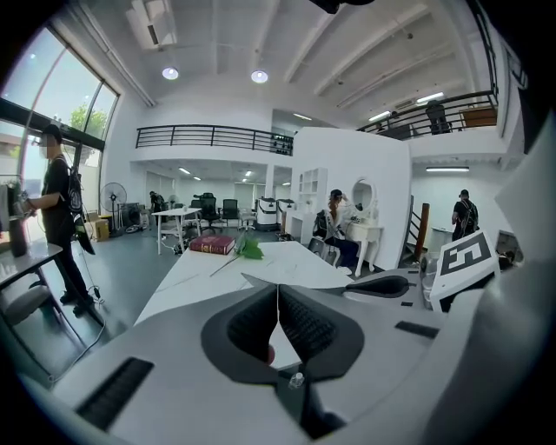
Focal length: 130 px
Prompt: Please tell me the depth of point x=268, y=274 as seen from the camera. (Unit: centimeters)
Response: 49.4 cm.

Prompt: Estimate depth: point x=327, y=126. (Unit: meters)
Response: 5.506 m.

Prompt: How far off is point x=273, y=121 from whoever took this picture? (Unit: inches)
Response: 216.5 in.

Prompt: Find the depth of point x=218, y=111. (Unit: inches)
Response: 151.8 in.

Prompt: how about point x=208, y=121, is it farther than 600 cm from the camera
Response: No.

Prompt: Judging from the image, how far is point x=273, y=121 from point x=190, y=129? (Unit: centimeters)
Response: 375.4 cm.

